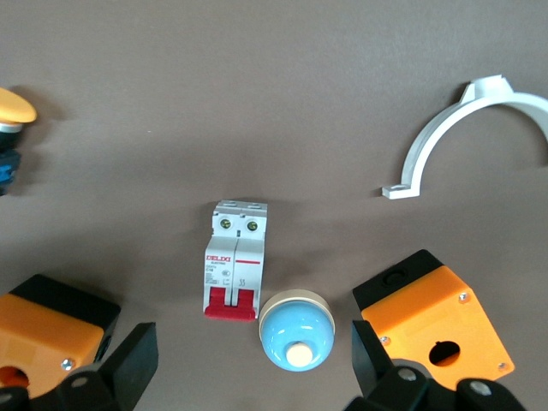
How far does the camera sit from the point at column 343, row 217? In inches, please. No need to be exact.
10 in

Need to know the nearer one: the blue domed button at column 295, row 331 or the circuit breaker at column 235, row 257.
the circuit breaker

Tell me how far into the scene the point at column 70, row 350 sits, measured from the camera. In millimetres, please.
225 mm

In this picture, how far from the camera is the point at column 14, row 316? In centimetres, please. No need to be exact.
23 cm

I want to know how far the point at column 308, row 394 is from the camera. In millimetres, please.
308 mm

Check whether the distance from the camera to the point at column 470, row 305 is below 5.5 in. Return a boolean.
false

